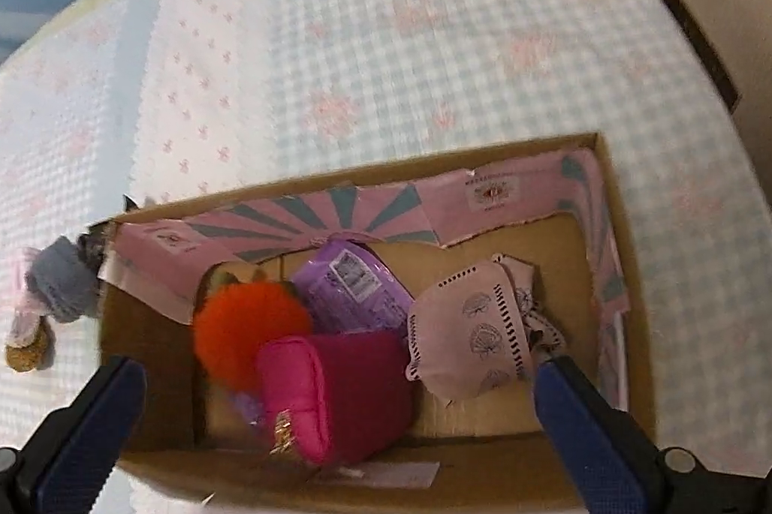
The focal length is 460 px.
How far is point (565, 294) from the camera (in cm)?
24.1
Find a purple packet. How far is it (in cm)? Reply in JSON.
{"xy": [351, 283], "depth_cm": 29.6}
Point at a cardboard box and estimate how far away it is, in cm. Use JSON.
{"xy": [486, 490], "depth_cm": 16.5}
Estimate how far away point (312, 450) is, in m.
0.195
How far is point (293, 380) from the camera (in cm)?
21.0
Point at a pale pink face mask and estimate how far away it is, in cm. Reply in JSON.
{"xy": [475, 335], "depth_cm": 22.2}
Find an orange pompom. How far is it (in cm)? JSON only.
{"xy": [245, 329], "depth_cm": 25.4}
